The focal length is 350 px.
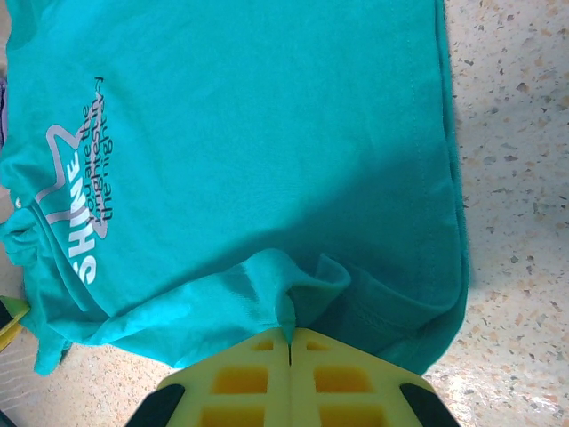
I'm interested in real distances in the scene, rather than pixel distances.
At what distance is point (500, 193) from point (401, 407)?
3.85 inches

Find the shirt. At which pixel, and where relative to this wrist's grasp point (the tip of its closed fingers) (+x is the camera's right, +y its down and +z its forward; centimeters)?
(268,133), offset (-1.1, -7.9, 9.3)

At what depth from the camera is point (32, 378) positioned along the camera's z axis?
0.47m

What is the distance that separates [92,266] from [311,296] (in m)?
0.26

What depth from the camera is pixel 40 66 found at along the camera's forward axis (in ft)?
1.26

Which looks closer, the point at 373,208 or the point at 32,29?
the point at 373,208

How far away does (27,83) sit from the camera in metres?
0.41

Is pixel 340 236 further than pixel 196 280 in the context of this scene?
No

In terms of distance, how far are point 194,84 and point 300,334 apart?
18.9cm

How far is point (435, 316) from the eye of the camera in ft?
0.42

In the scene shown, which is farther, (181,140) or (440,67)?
(181,140)

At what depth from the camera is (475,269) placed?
0.13 metres

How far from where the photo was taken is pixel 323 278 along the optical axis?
5.91 inches

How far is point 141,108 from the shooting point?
259mm

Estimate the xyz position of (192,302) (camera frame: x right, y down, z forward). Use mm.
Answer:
(-57, 52, 212)

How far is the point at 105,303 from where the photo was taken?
0.961 ft

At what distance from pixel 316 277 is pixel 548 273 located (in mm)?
84

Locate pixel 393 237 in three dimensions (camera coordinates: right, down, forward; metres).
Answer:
(0.045, 0.008, 0.144)
